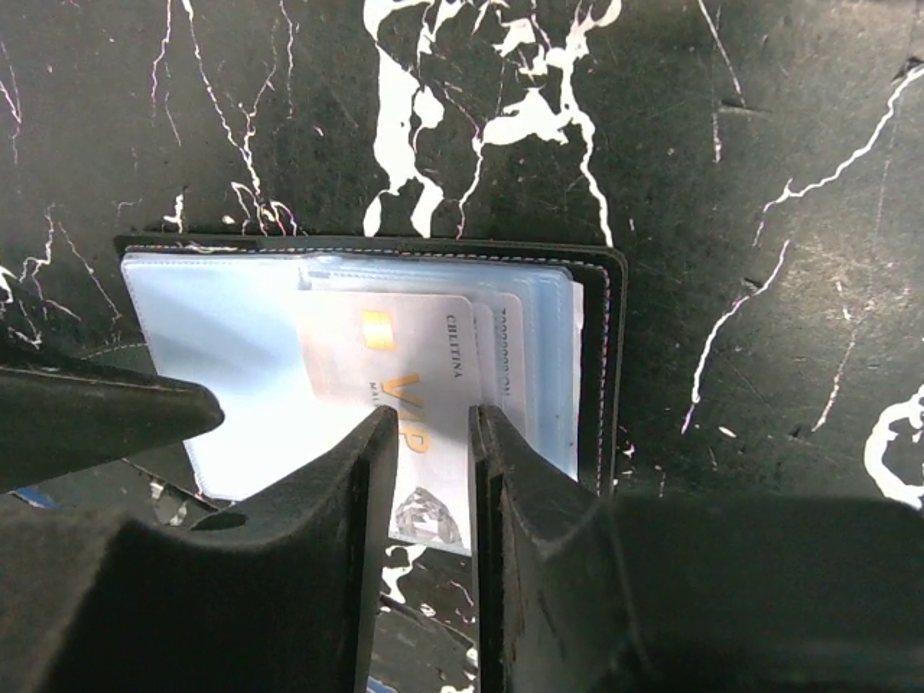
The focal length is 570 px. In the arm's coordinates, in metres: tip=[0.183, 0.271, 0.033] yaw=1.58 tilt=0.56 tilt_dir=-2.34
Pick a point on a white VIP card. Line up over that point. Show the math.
White VIP card: at (396, 350)
Going straight down, the gripper lands at: (444, 400)
Gap right in the picture ≈ -0.014 m
Gap up in the picture ≈ 0.013 m
Picture right, in the arm's axes = (cos(yaw), sin(yaw)) = (cos(1.58), sin(1.58)) = (-0.009, 1.000)
Picture up, in the arm's axes = (-sin(yaw), cos(yaw)) = (-1.000, -0.009)
Move = gap right * picture right + gap up * picture up = -0.014 * (-0.009, 1.000) + 0.013 * (-1.000, -0.009) = (-0.013, -0.014) m
New position = tip + move = (0.183, 0.271) + (-0.013, -0.014) = (0.170, 0.257) m
Distance to move = sqrt((-0.013)^2 + (-0.014)^2) = 0.019 m
Lined up to begin with (within 0.02 m)? 0.019 < 0.02, so yes
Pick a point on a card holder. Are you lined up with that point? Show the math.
Card holder: at (598, 267)
Going straight down, the gripper lands at: (444, 400)
Gap right in the picture ≈ 0.034 m
Gap up in the picture ≈ 0.040 m
Picture right, in the arm's axes = (cos(yaw), sin(yaw)) = (cos(1.58), sin(1.58)) = (-0.009, 1.000)
Picture up, in the arm's axes = (-sin(yaw), cos(yaw)) = (-1.000, -0.009)
Move = gap right * picture right + gap up * picture up = 0.034 * (-0.009, 1.000) + 0.040 * (-1.000, -0.009) = (-0.040, 0.034) m
New position = tip + move = (0.183, 0.271) + (-0.040, 0.034) = (0.143, 0.305) m
Distance to move = sqrt((-0.040)^2 + 0.034^2) = 0.052 m
Lined up (within 0.02 m)? 0.052 >= 0.02, so no
